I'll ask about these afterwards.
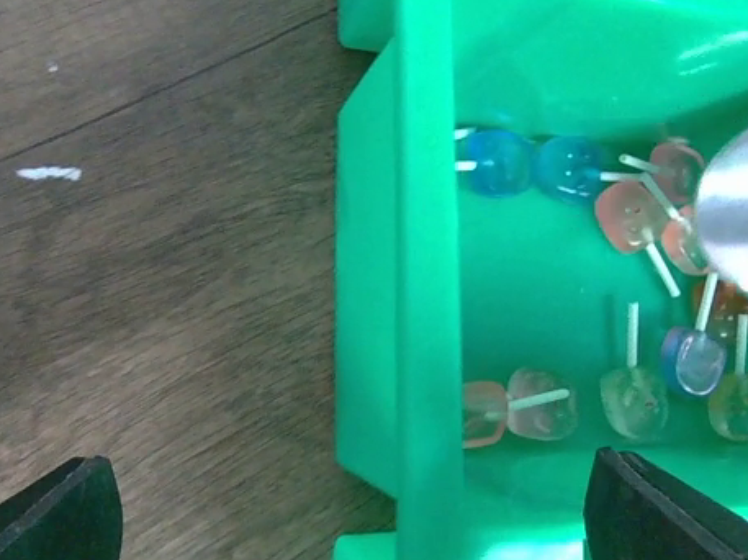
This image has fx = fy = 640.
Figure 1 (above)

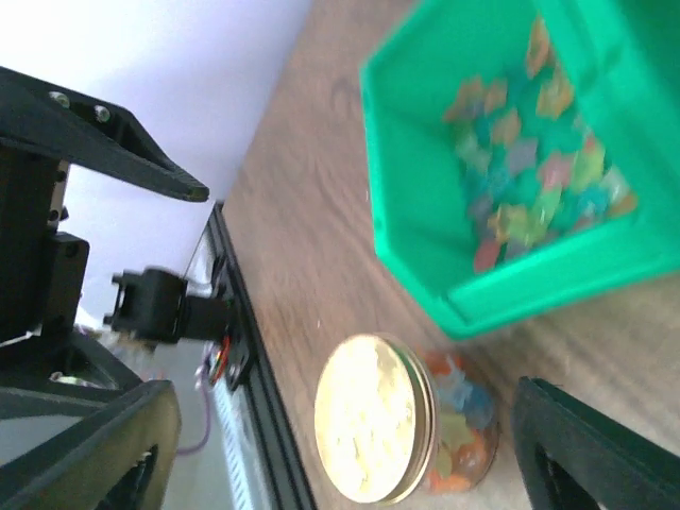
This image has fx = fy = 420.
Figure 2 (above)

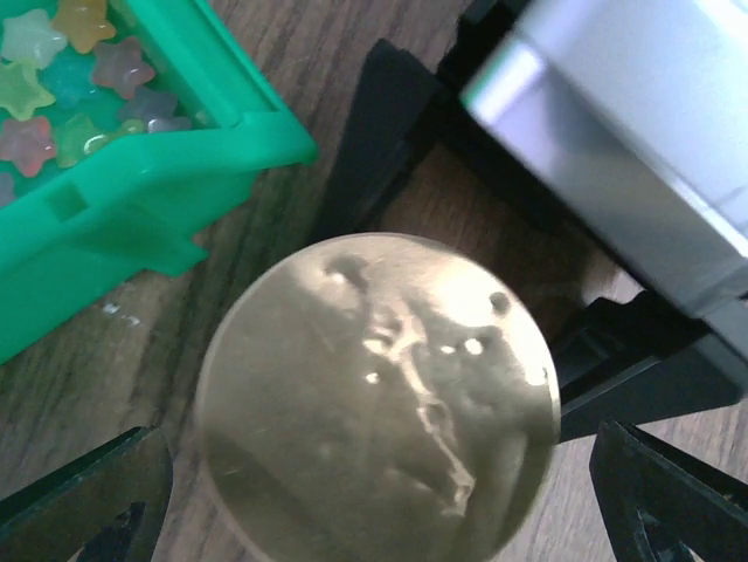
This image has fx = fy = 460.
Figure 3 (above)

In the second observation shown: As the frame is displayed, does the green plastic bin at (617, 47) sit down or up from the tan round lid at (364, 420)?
Up
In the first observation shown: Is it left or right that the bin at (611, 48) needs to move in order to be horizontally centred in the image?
Left
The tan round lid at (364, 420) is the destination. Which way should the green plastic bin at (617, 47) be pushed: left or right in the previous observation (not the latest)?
Left
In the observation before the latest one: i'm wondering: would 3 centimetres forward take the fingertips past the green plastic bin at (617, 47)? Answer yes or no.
No
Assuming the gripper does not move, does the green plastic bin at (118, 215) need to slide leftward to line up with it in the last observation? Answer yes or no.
No
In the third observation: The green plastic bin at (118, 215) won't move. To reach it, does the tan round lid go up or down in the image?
Up
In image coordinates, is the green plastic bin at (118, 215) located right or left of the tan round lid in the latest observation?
Left
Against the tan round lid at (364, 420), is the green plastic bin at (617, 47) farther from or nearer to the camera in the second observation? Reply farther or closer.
Closer
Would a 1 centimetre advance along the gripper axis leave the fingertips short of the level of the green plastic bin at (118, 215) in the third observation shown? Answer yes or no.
Yes
